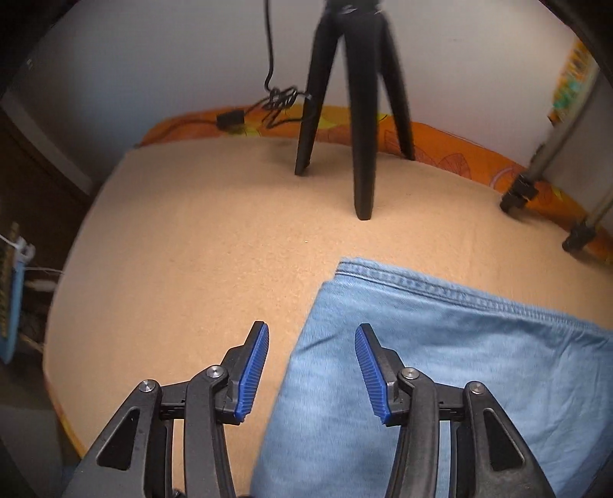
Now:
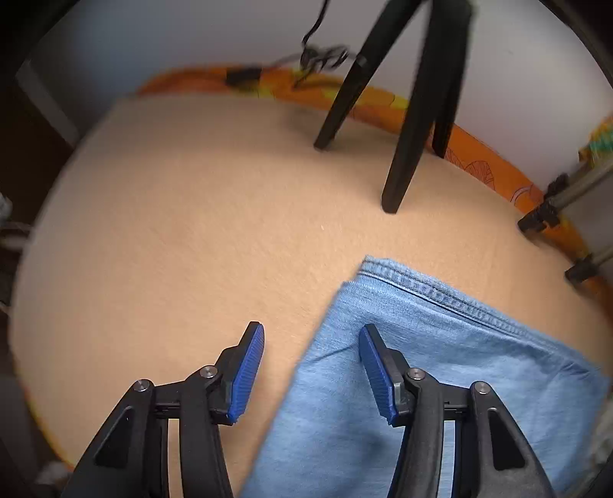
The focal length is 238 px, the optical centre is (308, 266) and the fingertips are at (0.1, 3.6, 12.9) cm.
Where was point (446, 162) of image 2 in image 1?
[417, 163]
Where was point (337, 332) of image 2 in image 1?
[319, 324]
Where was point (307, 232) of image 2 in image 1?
[294, 246]
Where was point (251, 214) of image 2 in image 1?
[248, 238]
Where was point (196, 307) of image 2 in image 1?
[210, 318]
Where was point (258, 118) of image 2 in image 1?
[247, 156]
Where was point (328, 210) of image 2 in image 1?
[309, 225]
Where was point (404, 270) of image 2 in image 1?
[372, 264]
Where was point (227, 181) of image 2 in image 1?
[227, 213]
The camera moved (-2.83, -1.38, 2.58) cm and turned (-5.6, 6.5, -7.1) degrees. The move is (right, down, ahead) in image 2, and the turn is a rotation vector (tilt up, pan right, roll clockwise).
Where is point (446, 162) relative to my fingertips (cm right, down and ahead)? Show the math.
Same point in image 1: (417, 163)
Lens distortion: too large to triangulate
Depth by eye: about 17.7 cm
Right of the camera: about 12.7 cm
Down from the camera: about -9.5 cm
Offset = (right, down, depth) - fingertips = (12.7, -9.5, 17.7) - (0.1, 3.6, 12.9) = (12.6, -13.1, 4.8) cm
If I closed now, would that point be between the fingertips? no
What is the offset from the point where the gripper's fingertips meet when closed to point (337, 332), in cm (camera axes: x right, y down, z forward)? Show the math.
Same point in image 1: (319, 324)
Lens distortion: small
With the camera's turn undone = (319, 324) rotated by (5.6, -6.5, 7.1) degrees = (286, 299)
Shift in x = 286 - 337 = -51 px
Pixels from centre = 286 - 308 = -22 px
Depth = (focal length * move right - pixels from centre * move ahead) / shift = (238 * (-2.83) - (-22) * 2.58) / (-51) = (-673.54 - (-56.76)) / (-51) = -616.78 / (-51) = 12.1 cm
Right of the camera = (x - centre x) * depth / focal length = (337 - 308) * 12.1 / 238 = 1.5 cm
Down from the camera = (y - centre y) * depth / focal length = (332 - 266) * 12.1 / 238 = 3.4 cm
Offset = (right, down, depth) - fingertips = (1.5, 3.4, 12.1) - (0.1, 3.6, 12.9) = (1.4, -0.2, -0.8) cm
If I closed now, would that point be between the fingertips? yes
